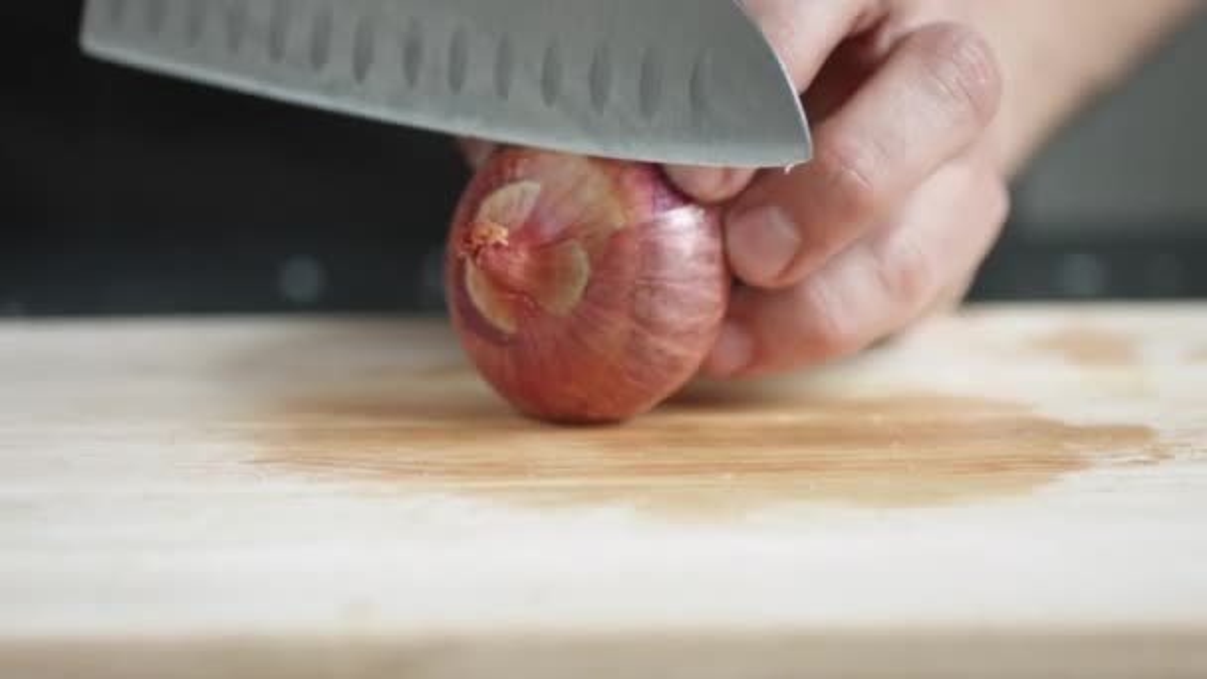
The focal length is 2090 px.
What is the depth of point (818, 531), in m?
0.349
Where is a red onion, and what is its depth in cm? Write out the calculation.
Pixel: (584, 284)
Endpoints: (459, 205), (703, 358)
Size in pixels = √((703 − 459)² + (358 − 205)²) = 288 px
Real size ≈ 5.4 cm
Distance = focal length × real size ÷ size in pixels = 2090 × 5.4 ÷ 288 = 39.2 cm
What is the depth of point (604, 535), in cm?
34.9
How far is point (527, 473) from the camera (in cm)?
37.6
